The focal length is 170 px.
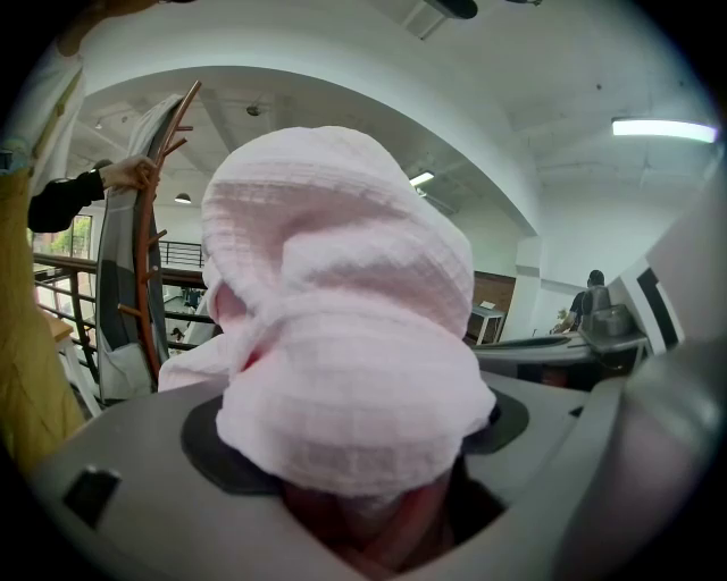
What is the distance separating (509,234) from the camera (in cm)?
261.6

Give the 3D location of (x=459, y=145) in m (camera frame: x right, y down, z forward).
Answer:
(0.789, -1.159, 1.060)

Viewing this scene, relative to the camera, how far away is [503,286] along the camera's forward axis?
2.673 m

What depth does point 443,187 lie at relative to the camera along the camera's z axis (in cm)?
326.8

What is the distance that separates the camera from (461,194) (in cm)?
341.6

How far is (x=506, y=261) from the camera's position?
2671 millimetres

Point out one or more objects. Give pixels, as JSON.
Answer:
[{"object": "wooden coat rack", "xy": [144, 220]}, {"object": "pink cloth", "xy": [340, 339]}]

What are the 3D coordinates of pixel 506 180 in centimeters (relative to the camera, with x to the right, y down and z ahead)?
(153.1, -113.4, 134.4)

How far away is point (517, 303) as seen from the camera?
2.314 metres

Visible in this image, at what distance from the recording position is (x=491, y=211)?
116.28 inches

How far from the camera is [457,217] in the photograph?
146.71 inches

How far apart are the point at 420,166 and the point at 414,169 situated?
0.774 feet
